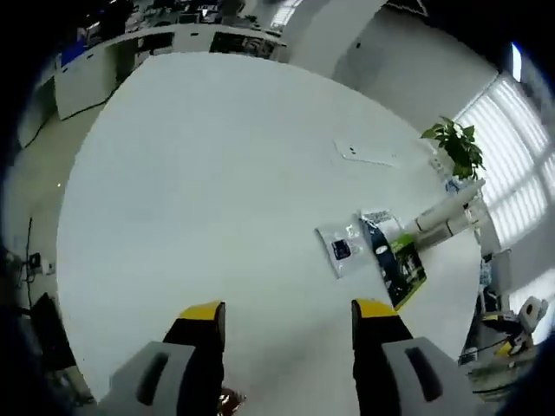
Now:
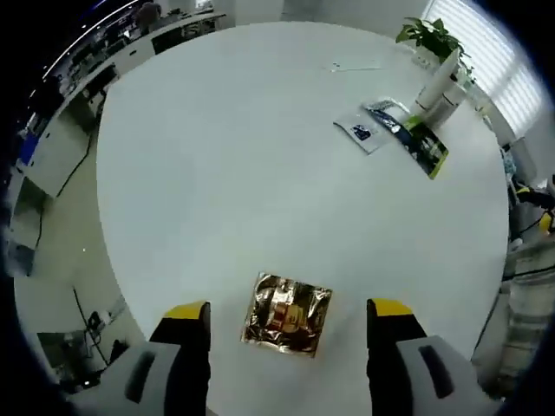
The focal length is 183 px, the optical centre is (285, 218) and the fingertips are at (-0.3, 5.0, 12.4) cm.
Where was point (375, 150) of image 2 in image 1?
[347, 274]
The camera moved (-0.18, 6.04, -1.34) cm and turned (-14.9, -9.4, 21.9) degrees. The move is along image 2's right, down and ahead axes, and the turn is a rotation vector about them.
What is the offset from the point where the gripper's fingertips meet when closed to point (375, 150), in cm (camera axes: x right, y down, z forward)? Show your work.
Same point in image 1: (347, 274)
Lens distortion: too large to triangulate
Depth by eye ≈ 18.6 cm
Right of the camera ≈ 10.5 cm
Down from the camera ≈ -8.0 cm
From the fingertips = (right, down, depth) - fingertips = (10.5, -8.0, 18.6) - (-0.3, 5.0, 12.4) = (10.8, -13.0, 6.2) cm
Would the fingertips close on that exact spot? no
